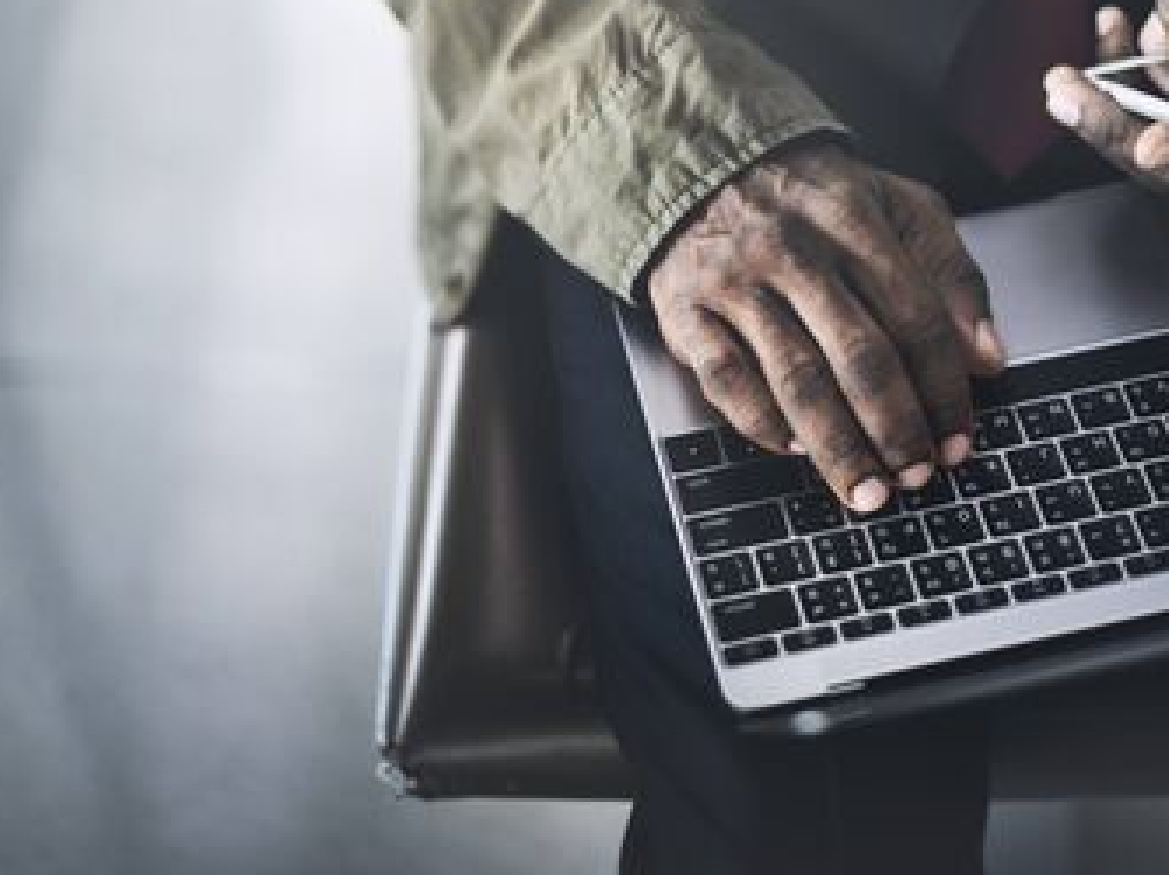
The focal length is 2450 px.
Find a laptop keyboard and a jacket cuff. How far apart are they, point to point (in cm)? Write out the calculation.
Laptop keyboard: pixel (1107, 477), depth: about 83.0 cm
Jacket cuff: pixel (666, 148), depth: about 84.0 cm
Gap across the image: about 18.7 cm
Depth gap = 84.0 - 83.0 = 1.0 cm
Straight-line distance = sqrt(gap across the image^2 + depth gap^2) = sqrt(18.7^2 + 1.0^2) = 18.7 cm
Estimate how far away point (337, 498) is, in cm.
106.9
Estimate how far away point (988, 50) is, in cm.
93.1
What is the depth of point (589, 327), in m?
0.90
